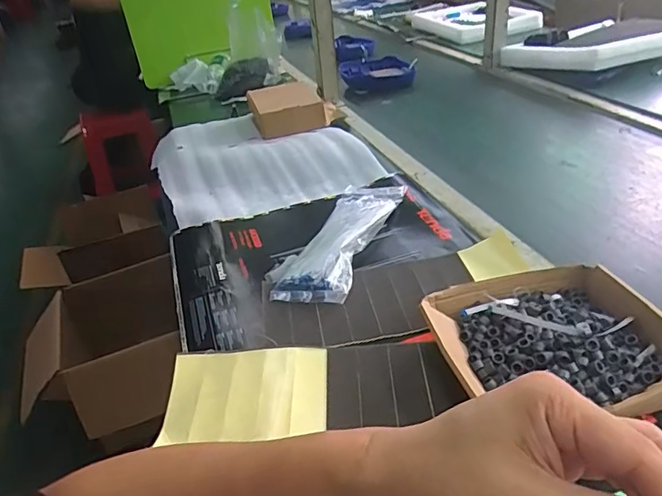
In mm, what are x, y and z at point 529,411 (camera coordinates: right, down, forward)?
(83, 69, 213)

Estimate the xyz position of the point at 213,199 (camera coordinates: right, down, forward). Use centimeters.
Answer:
(-18.9, -7.8, 82.0)

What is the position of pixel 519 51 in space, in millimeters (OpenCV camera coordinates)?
(478, -502, 1290)

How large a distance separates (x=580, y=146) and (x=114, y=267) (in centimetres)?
132.8

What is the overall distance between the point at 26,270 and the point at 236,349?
1417 mm

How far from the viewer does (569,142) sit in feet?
2.910

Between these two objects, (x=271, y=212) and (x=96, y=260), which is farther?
(x=96, y=260)

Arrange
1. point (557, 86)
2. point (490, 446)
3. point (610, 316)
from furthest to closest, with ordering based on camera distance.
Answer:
point (557, 86) > point (610, 316) > point (490, 446)

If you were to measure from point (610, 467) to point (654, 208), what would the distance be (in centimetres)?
61.1

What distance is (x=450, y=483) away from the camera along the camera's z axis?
0.698ft

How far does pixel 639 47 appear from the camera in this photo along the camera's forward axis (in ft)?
3.686

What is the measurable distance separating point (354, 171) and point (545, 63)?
67.1cm

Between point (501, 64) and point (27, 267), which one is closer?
point (501, 64)

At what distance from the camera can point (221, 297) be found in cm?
59.5

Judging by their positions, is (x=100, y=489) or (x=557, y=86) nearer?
(x=100, y=489)

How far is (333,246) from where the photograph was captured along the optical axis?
24.46 inches

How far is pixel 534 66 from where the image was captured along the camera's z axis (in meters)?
1.247

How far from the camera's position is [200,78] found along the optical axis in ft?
4.726

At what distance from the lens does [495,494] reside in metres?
0.203

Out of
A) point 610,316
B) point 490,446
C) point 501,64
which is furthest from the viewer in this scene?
point 501,64

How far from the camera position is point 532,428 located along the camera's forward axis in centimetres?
20.9

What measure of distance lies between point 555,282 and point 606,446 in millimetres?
338

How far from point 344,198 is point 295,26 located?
5.237ft
